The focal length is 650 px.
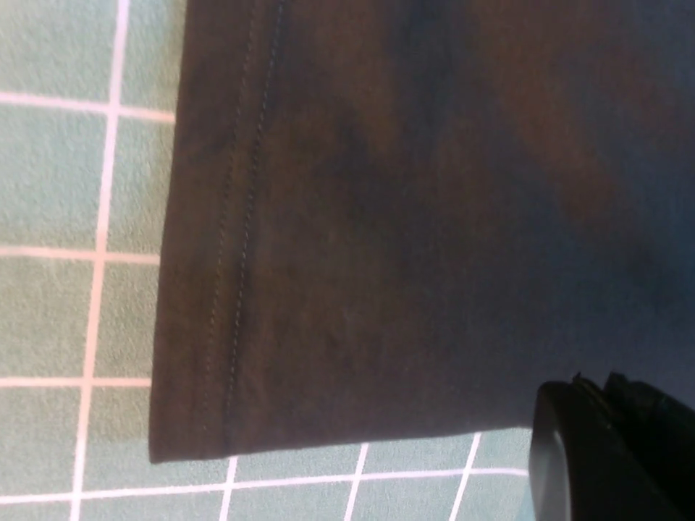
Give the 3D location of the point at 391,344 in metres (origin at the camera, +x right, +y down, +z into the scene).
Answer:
(0.015, 0.029, 0.226)

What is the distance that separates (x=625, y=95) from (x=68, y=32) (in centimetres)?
18.4

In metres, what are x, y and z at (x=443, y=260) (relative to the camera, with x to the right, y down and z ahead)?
(0.033, 0.000, 0.225)

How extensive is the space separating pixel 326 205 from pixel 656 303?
142 mm

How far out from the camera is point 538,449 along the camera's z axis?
0.379ft

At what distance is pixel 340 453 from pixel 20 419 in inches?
4.29

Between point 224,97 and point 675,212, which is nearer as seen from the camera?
point 224,97

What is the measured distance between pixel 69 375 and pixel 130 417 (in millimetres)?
24

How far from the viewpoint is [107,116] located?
0.18m

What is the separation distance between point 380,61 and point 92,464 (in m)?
0.15

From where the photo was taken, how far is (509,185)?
22.7 cm

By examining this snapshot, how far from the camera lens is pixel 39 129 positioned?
6.81 inches

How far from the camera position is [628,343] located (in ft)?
0.85

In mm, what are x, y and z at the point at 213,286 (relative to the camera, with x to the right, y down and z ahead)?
(-41, 8, 200)

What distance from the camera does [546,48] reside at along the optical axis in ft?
0.72

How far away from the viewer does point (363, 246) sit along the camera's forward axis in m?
0.21

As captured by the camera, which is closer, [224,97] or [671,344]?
[224,97]

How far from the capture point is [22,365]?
19.2cm

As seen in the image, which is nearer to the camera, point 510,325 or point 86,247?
point 86,247

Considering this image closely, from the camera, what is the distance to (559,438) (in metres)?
0.10

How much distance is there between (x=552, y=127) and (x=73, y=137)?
154mm
